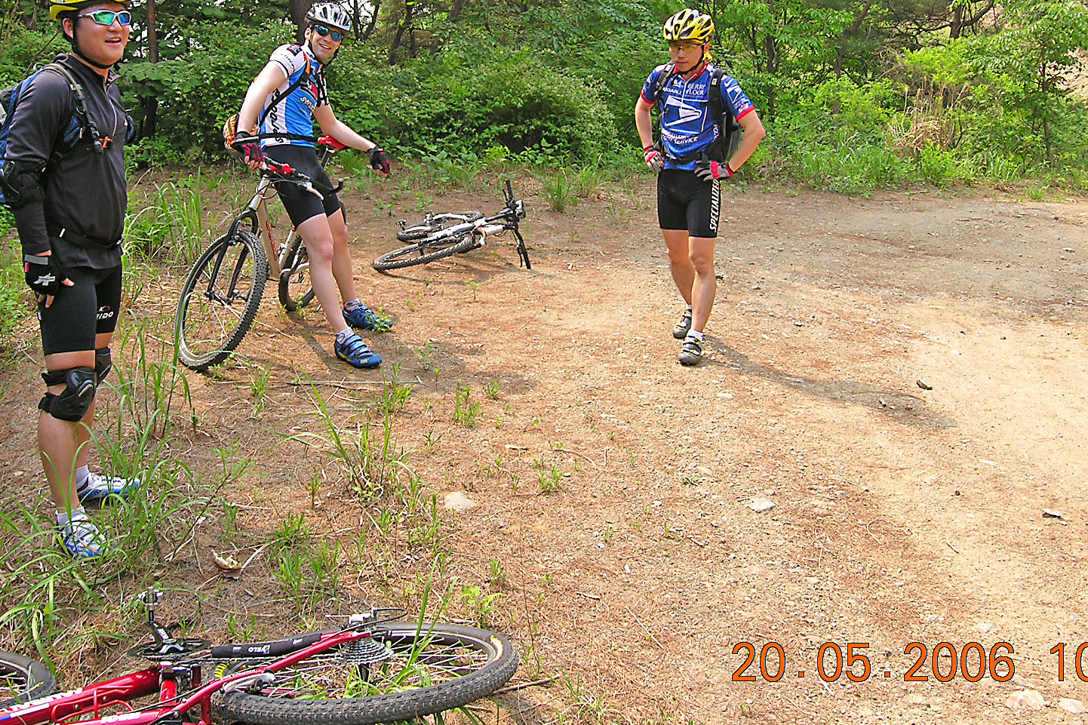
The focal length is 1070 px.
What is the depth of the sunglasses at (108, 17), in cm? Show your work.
Edges: (77, 16), (131, 16)
Actual size ≈ 16.2 cm
Size in pixels = 131 - 77 = 54 px
Distance = focal length * actual size / size in pixels = 1070 * 16.2 / 54 = 321.0 cm
